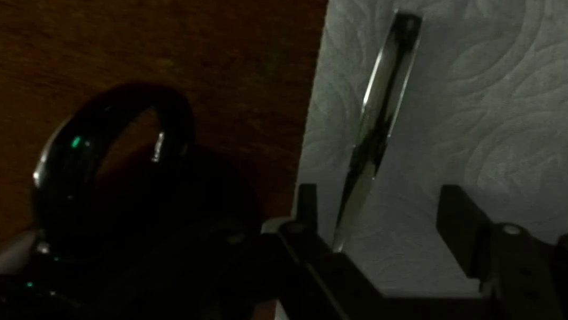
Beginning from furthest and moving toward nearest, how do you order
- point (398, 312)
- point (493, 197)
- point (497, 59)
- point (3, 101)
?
point (3, 101) → point (493, 197) → point (497, 59) → point (398, 312)

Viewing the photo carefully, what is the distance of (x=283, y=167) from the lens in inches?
7.21

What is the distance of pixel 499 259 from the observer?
0.325 ft

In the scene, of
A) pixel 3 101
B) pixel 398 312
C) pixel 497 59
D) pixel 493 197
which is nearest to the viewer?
pixel 398 312

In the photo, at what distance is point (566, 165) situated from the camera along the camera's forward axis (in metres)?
0.15

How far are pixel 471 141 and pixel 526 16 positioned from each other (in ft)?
0.16

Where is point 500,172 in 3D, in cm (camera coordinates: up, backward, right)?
(-0.5, -15.6, 8.9)

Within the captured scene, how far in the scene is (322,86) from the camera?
160 millimetres

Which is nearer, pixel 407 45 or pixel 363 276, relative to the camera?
pixel 363 276

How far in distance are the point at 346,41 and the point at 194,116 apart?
78 millimetres

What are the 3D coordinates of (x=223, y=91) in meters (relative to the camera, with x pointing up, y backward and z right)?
(0.030, -0.174, -0.027)

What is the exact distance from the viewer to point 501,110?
145mm

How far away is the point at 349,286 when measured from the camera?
0.292 ft

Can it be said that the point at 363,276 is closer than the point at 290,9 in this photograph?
Yes

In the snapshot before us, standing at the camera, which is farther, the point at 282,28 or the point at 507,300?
the point at 282,28

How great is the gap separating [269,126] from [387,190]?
6.0cm

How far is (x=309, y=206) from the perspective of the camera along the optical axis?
14.2 cm

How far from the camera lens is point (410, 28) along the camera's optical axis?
0.466 ft

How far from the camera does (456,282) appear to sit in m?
0.18

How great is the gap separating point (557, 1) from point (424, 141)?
0.213 feet

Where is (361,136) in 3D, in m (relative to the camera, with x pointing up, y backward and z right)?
(0.010, -0.165, 0.033)

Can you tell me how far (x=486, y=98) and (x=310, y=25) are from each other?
0.240ft
